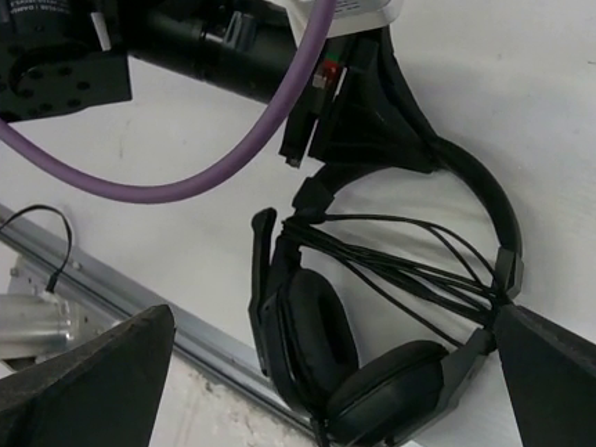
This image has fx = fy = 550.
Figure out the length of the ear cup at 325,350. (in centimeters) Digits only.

7.7

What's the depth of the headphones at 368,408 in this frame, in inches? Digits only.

12.1

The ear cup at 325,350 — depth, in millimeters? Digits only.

339

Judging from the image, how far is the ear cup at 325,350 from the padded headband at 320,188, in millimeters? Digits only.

114

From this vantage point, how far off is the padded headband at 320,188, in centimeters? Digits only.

38.4

